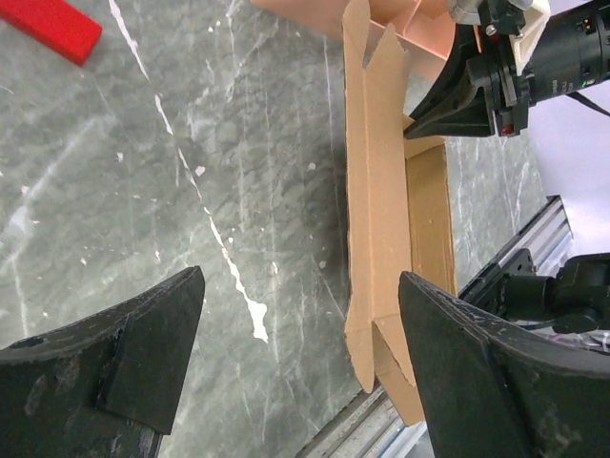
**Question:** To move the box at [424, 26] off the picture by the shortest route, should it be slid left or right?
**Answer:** right

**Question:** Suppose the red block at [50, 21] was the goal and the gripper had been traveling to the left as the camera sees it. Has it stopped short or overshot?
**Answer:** stopped short

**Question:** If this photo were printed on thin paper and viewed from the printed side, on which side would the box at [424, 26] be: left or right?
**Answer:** right

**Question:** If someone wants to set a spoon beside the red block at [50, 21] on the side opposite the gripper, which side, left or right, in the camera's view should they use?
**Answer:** left

